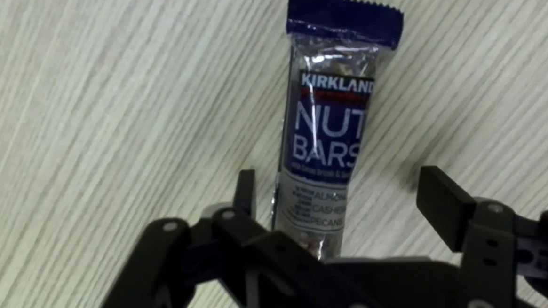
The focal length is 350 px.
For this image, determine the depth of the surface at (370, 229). 7.1 inches.
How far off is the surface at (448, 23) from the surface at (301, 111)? 3.1 inches.
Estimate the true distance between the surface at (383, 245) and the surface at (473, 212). 2.7 inches.
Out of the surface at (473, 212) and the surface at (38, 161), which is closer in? The surface at (473, 212).
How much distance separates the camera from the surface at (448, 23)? 6.1 inches.
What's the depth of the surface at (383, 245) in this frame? 7.2 inches.
